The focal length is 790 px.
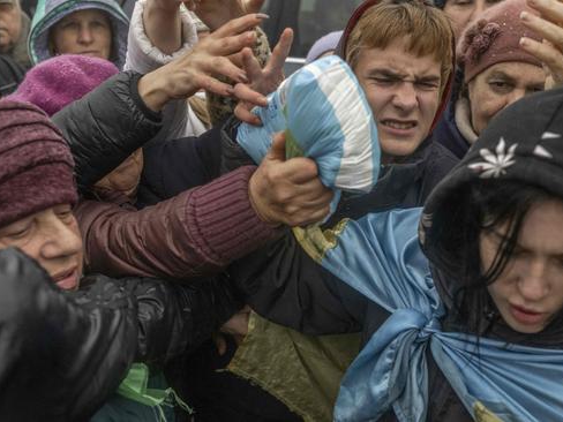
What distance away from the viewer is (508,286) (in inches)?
57.4

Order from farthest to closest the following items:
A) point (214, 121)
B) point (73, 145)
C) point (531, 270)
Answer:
point (214, 121), point (73, 145), point (531, 270)

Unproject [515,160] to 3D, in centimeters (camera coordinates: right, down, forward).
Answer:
(40, -9, 134)

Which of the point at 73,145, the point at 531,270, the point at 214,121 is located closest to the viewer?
the point at 531,270

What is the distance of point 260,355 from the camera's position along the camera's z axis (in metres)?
1.88

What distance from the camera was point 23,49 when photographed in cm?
483

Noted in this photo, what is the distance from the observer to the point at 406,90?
2061mm

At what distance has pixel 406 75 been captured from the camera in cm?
207

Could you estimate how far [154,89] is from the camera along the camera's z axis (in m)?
1.73

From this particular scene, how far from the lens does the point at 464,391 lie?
153cm

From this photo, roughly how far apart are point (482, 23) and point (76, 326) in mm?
1836

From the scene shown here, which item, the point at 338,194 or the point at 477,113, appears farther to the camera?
the point at 477,113

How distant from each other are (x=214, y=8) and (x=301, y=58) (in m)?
2.69

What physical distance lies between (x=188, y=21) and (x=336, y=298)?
3.24 ft

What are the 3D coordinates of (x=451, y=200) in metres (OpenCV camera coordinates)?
(0.33, -0.02, 1.52)

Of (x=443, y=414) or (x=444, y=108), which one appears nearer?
(x=443, y=414)

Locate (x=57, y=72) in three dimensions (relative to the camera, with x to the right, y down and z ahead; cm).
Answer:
(-56, -34, 196)

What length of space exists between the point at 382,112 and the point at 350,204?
29 centimetres

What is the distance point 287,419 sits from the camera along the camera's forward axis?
6.68 feet

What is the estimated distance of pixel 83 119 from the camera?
5.65ft

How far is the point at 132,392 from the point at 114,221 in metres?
0.38

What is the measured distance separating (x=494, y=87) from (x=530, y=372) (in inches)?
46.2
